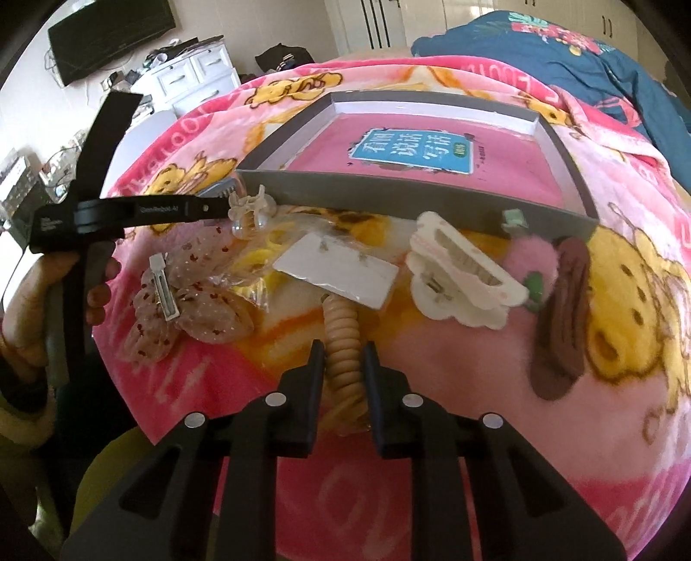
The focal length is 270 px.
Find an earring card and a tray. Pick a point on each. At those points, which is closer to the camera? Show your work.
Earring card: pixel (341, 272), depth ≈ 14.7 cm
Tray: pixel (389, 194), depth ≈ 17.8 cm
Depths: 14.7 < 17.8
Closer: earring card
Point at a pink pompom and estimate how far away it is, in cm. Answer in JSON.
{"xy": [531, 263], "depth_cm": 11.2}
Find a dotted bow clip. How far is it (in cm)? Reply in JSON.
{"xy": [191, 311], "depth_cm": 13.7}
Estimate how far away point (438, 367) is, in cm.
12.1
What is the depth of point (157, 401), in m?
0.134
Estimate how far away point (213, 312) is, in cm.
14.0
